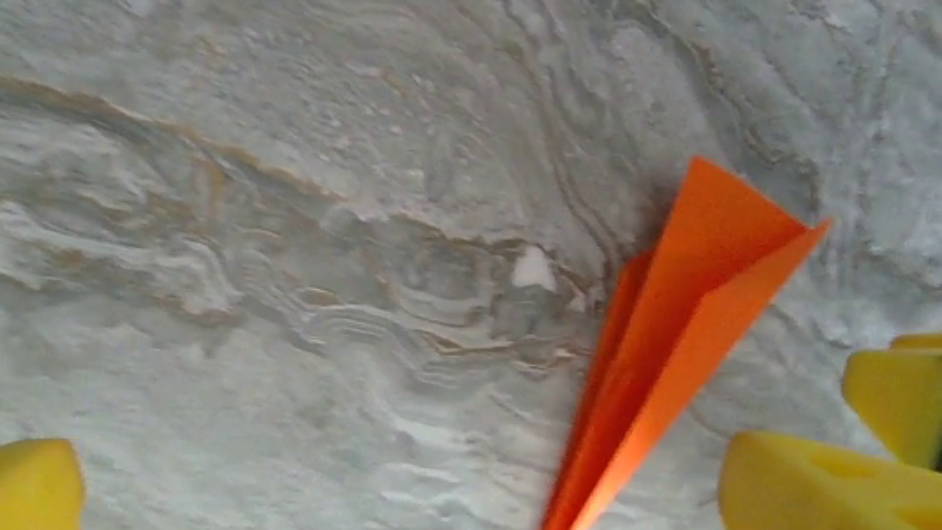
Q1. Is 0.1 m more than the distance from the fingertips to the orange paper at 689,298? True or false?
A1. false

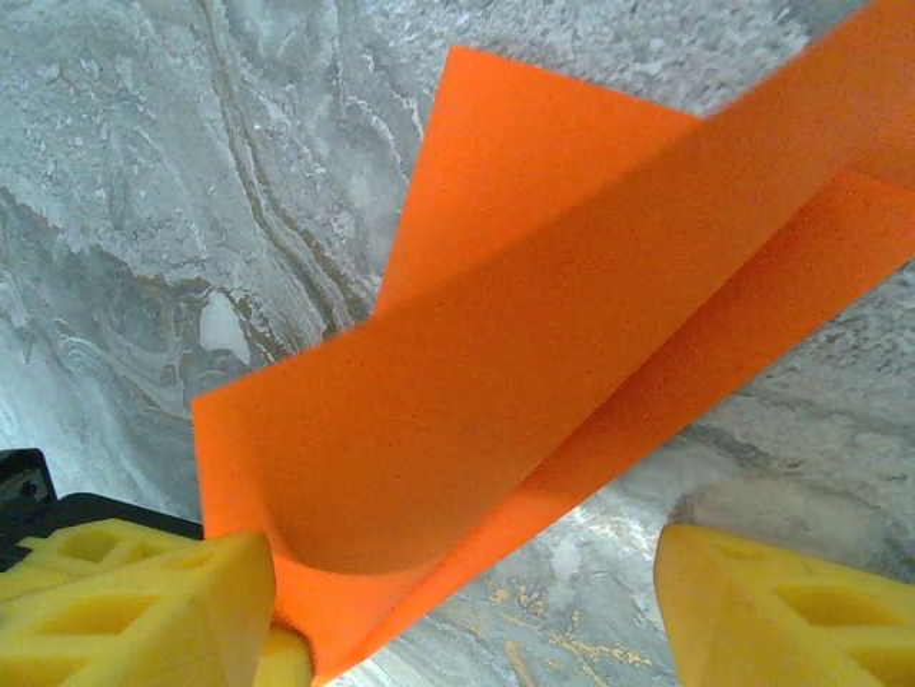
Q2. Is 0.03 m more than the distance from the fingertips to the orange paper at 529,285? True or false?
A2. false

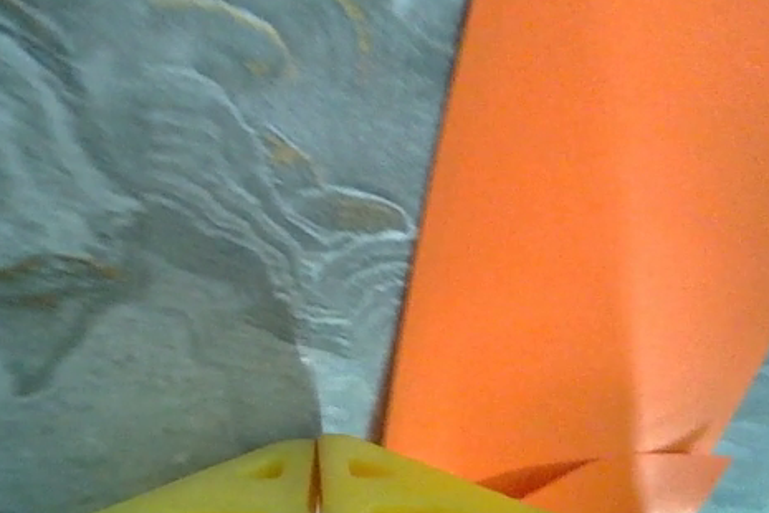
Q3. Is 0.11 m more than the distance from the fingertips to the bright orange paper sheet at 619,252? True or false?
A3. true

